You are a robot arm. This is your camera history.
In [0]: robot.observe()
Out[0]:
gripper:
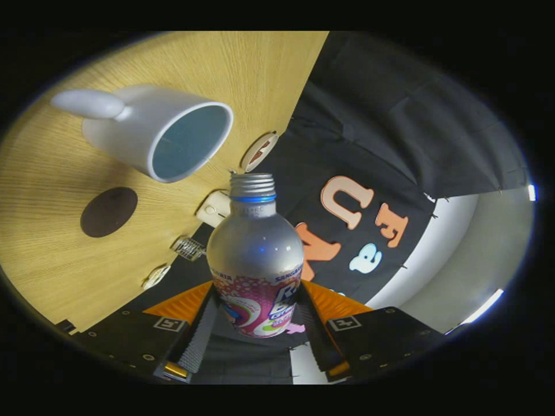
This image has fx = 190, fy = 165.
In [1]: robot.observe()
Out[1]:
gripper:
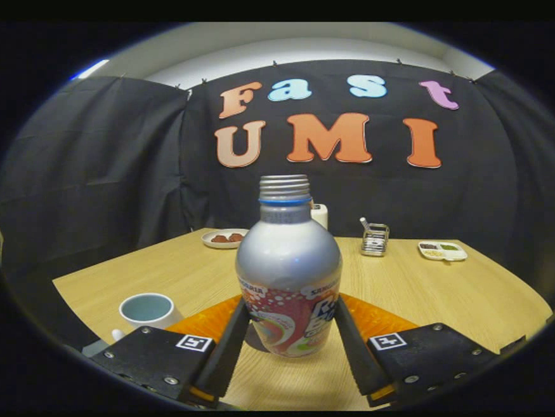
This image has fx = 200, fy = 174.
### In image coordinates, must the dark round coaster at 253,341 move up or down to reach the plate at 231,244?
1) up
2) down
1

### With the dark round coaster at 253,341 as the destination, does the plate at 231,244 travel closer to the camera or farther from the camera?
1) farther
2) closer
2

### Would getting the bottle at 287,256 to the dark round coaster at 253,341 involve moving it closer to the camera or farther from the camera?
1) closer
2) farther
2

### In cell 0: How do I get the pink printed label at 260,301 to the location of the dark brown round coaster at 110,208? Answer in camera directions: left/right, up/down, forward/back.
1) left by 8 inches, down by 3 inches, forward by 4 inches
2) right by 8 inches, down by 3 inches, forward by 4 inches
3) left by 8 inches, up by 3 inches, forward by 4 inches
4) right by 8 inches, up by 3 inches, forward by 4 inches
3

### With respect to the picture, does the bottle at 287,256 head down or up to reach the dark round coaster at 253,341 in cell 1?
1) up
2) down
2

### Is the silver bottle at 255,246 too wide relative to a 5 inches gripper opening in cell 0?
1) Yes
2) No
2

